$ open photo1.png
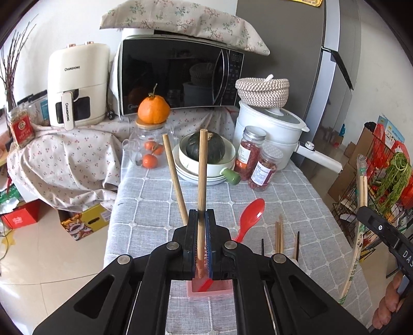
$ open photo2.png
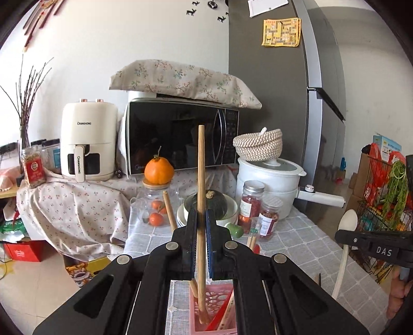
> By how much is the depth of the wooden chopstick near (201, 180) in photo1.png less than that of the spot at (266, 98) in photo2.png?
22.8 inches
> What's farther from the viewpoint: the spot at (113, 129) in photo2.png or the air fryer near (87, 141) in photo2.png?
The spot at (113, 129) in photo2.png
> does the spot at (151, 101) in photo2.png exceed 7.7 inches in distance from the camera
Yes
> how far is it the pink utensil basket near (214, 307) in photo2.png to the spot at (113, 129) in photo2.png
23.7 inches
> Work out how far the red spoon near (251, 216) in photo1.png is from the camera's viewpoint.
7.5 inches
